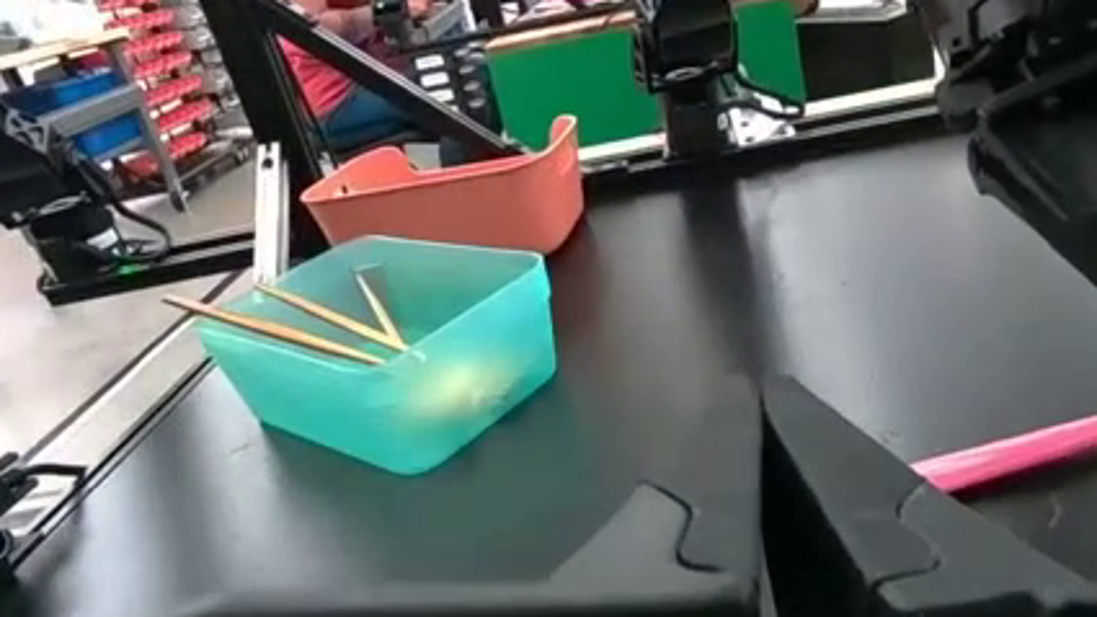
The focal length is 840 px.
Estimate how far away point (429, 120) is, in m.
0.733
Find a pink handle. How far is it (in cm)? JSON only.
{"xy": [971, 468], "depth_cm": 32.3}
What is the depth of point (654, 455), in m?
0.388
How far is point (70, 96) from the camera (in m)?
3.562
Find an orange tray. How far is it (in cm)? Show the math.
Position in the image: (502, 202)
Opposite edges: (320, 224), (580, 180)
Size in pixels = √((580 - 320)² + (224 - 180)²) = 264 px
Real size ≈ 19.8 cm
Depth = focal length · real size / size in pixels = 840 · 19.8 / 264 = 63.0 cm
